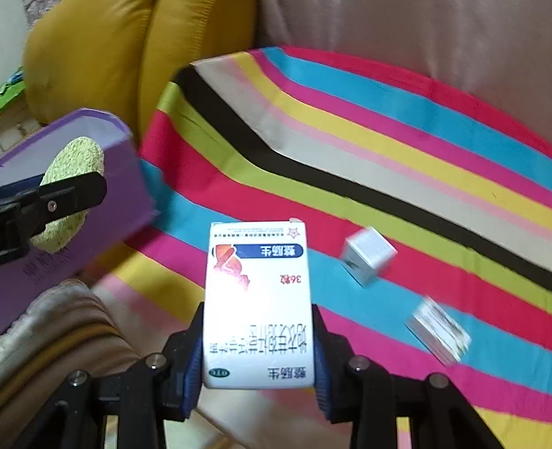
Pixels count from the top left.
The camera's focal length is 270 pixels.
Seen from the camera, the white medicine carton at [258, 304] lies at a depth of 9.5 centimeters.
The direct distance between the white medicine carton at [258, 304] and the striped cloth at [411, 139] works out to 46.3 centimeters.
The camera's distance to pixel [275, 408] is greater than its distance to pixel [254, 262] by 10.1 centimeters.
